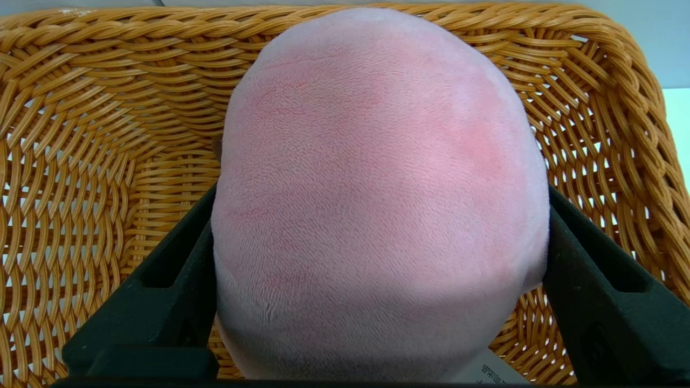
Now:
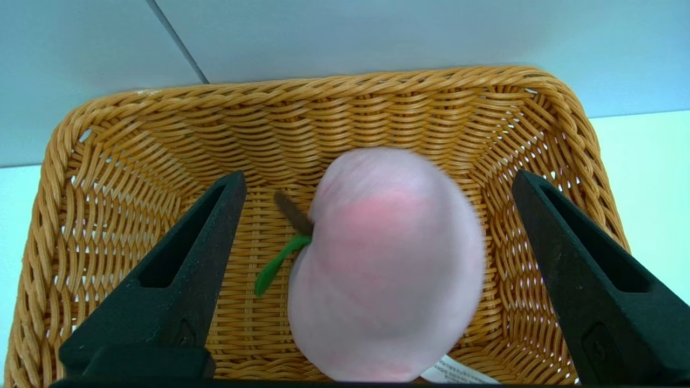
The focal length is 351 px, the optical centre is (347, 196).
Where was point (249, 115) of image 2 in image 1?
[217, 52]
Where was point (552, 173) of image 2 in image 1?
[596, 145]
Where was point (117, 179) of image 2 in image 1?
[42, 130]
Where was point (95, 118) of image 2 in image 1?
[1, 42]
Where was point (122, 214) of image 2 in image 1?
[50, 176]
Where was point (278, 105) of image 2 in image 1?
[254, 41]
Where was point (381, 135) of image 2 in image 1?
hidden
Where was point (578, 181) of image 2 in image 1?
[633, 154]
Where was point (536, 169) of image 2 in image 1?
[575, 140]
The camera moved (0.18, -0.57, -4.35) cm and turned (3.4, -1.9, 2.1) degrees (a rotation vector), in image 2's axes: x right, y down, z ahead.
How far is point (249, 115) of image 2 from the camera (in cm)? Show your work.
Same point in image 1: (217, 52)
Lens distortion: small
Corrected for the turn = (217, 52) rotated by (-3.4, 1.9, -2.1) degrees = (228, 82)
Disparity in y = 82 - 115 = -33 px
Pixels from centre = 82 - 196 = -114 px
Depth = (focal length · move down - pixels from centre · move ahead) / disparity = (351 · (-0.57) - (-114) · (-4.35)) / (-33) = (-200.07 - 495.9) / (-33) = -695.97 / (-33) = 21.1 cm
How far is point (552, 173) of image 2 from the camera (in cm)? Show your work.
Same point in image 1: (596, 145)
Lens distortion: small
Corrected for the turn = (596, 145) rotated by (-3.4, 1.9, -2.1) degrees = (610, 156)
Disparity in x = 610 - 552 = 58 px
Pixels from centre = 610 - 347 = 263 px
Depth = (focal length · move right - pixels from centre · move ahead) / disparity = (351 · 0.18 - 263 · (-4.35)) / 58 = (63.18 - (-1144.05)) / 58 = 1207.23 / 58 = 20.8 cm
